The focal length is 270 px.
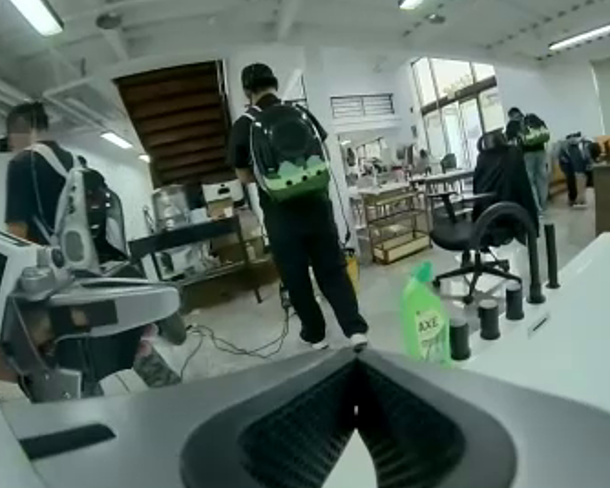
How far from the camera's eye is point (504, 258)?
2.012 m

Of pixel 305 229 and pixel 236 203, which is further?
pixel 236 203

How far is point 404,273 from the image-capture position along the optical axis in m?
2.474

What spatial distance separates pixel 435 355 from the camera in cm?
46.6

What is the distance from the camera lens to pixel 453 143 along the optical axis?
14.383 ft

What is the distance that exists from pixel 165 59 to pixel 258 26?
108.8 centimetres

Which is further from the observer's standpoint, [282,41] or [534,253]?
[282,41]

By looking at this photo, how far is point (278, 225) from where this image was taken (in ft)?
4.814

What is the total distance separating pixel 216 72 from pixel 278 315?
10.170ft

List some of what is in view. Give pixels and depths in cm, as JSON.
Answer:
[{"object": "bottle", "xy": [424, 311], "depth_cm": 44.9}]

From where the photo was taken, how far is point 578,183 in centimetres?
276.2

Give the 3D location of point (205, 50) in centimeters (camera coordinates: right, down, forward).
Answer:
(-114.2, -202.4, 253.9)

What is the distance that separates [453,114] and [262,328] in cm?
473.0

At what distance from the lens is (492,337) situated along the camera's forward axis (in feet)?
1.684

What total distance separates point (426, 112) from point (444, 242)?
3.822 metres

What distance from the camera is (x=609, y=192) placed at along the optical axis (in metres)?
1.330

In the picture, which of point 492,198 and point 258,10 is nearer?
point 492,198

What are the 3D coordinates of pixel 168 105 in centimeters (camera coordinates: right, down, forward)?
(-188.1, -179.9, 334.5)
